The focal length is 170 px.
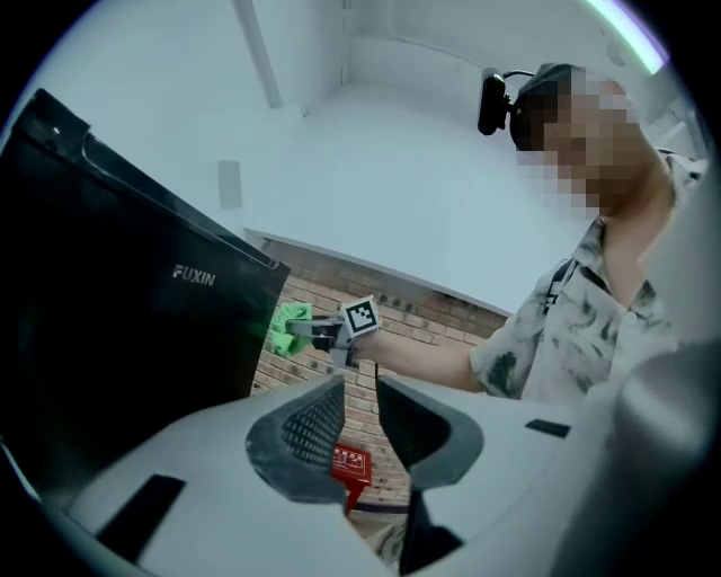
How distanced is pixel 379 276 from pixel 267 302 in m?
0.61

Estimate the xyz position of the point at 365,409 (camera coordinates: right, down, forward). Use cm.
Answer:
(2.4, 58.8, 72.8)

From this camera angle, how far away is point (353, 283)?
2.745 ft

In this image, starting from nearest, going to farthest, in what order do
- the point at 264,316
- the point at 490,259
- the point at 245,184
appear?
the point at 264,316 → the point at 245,184 → the point at 490,259

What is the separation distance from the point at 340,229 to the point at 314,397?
70.4 cm

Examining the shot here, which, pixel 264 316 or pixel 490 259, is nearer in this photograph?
pixel 264 316

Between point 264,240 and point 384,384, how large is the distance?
99.3cm

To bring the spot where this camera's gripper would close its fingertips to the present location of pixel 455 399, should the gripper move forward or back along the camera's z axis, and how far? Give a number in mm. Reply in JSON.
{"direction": "back", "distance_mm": 45}

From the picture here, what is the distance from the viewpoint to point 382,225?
713 mm

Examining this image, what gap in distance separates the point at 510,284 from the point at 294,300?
3.629 feet

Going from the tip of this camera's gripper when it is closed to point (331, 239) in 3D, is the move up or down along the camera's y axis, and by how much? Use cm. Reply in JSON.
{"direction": "up", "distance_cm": 26.3}

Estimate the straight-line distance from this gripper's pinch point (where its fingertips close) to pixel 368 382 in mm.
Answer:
756

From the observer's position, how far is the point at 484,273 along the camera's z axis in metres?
0.71

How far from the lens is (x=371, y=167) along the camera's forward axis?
0.72m

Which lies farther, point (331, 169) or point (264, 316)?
point (331, 169)

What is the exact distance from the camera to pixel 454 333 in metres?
0.81

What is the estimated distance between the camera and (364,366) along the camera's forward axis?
0.77m

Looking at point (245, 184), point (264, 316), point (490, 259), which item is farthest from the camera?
point (490, 259)

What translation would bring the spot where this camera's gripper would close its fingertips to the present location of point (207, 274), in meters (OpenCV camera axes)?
(-0.187, -0.071, 0.050)

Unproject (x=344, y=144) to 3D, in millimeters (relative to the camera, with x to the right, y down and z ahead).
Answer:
(-87, -759, 736)

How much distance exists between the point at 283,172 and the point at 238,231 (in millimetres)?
363

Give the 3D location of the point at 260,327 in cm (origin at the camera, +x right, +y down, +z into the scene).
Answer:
(-19.5, 7.5, 30.1)

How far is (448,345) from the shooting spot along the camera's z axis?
0.79m

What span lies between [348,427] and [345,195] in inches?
43.90

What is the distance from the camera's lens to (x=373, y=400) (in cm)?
73.7

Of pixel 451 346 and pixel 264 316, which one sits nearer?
pixel 264 316

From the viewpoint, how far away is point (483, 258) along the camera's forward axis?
2.352ft
